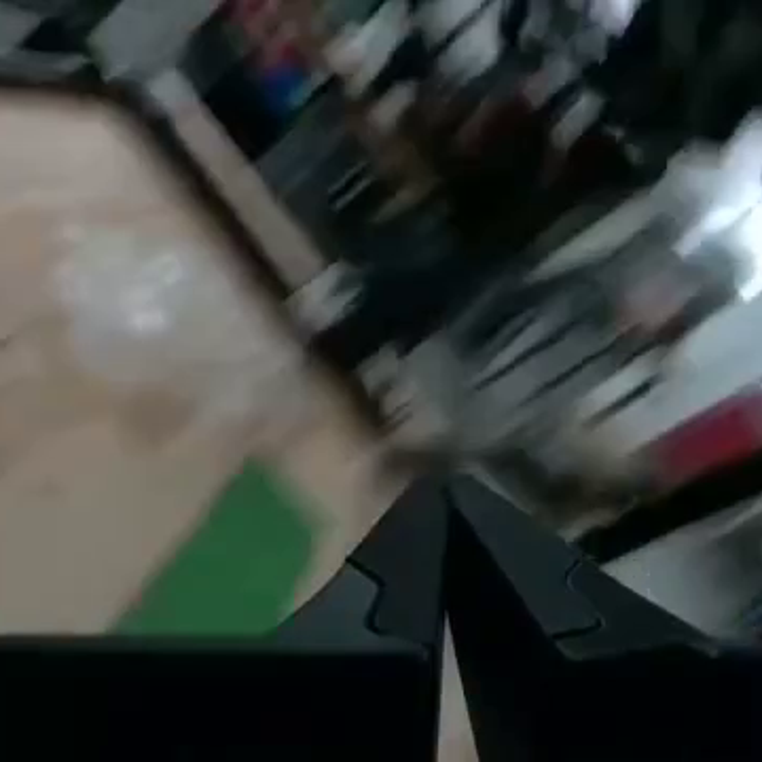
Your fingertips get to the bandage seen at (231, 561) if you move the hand eleven centimetres left, twenty-one centimetres down and thirty centimetres forward.
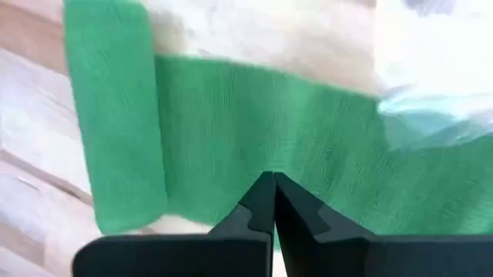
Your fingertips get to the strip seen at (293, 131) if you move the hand one centimetre right, two centimetres up and two centimetres forward.
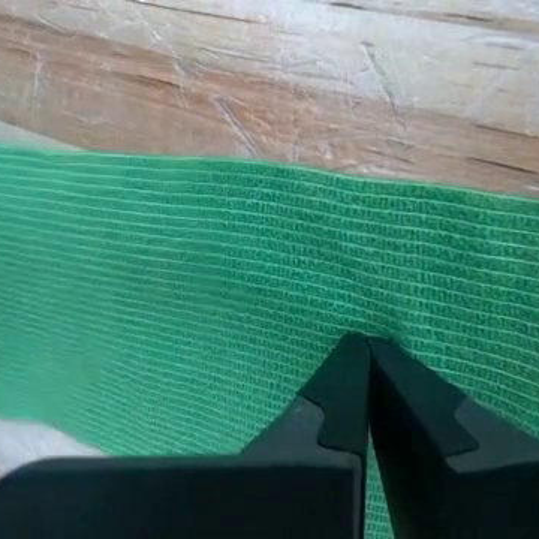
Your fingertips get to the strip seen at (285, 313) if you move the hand two centimetres left, one centimetre up and zero centimetres forward.
